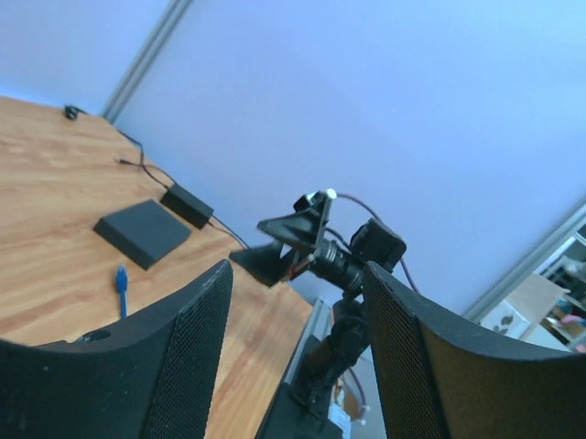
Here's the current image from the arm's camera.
Exercise: find the lateral displacement from the fingertips to the blue plug at pixel (121,273). Use mm.
left 233

Would the hand remain short of the blue plug at pixel (121,273) following a 87 millimetres forward move along its axis? (Y/N)
Y

